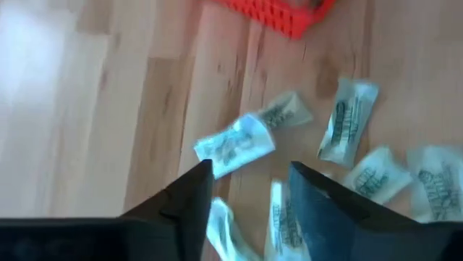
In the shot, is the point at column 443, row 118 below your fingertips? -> No.
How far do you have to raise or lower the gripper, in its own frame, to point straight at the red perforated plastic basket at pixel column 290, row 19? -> Up 0.074m.
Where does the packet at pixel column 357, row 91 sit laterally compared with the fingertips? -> Right 0.082m.
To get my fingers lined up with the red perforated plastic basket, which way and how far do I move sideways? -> Right 0.029m.
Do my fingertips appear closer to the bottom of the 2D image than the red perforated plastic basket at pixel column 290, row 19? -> Yes.
